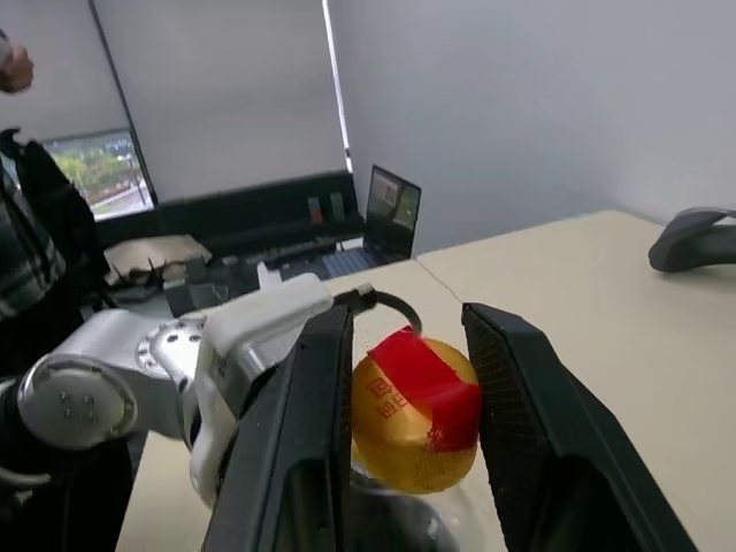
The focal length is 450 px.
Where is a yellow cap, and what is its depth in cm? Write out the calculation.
Pixel: (413, 408)
Edges: (416, 334), (416, 493)
Apparent size = 493 - 334 = 159 px
Actual size ≈ 3.1 cm
Depth = focal length × actual size / apparent size = 450 × 3.1 / 159 = 8.8 cm
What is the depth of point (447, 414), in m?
0.081
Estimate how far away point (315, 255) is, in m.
1.128
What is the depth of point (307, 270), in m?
1.060
